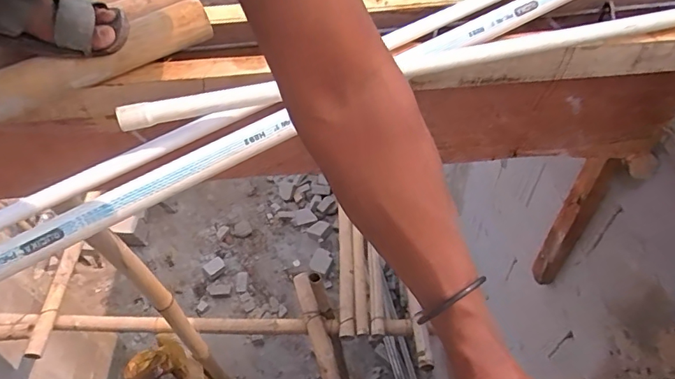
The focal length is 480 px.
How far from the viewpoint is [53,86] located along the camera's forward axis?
58.4 cm

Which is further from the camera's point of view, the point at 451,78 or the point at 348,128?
the point at 451,78

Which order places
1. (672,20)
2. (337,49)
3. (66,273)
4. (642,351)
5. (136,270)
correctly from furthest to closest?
(66,273), (136,270), (642,351), (672,20), (337,49)

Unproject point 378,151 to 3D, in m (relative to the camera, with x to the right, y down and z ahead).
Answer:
(0.027, -0.025, 0.320)

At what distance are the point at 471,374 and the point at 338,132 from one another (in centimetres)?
20.0

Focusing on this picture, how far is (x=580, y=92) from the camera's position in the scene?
2.390 ft

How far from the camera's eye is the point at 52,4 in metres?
0.569

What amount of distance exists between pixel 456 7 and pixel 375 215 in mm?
475

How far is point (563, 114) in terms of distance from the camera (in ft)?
2.516

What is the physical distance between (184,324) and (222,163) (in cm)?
118.8

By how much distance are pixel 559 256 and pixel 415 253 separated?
102.1 centimetres

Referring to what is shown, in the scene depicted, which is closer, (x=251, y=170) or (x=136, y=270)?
(x=251, y=170)

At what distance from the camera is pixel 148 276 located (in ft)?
4.362

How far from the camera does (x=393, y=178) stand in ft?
1.068

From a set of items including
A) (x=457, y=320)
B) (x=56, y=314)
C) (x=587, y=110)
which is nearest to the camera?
(x=457, y=320)

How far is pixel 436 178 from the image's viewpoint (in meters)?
0.331

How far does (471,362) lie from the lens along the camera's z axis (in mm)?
347

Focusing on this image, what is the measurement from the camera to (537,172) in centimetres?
136.4

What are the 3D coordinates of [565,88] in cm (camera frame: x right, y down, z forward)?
(34.0, -15.1, 72.0)

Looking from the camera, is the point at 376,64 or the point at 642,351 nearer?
the point at 376,64

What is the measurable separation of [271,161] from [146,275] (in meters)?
0.697

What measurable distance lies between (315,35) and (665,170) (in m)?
0.752

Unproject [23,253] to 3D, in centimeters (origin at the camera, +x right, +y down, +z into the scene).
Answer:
(-29.6, 6.1, 45.2)
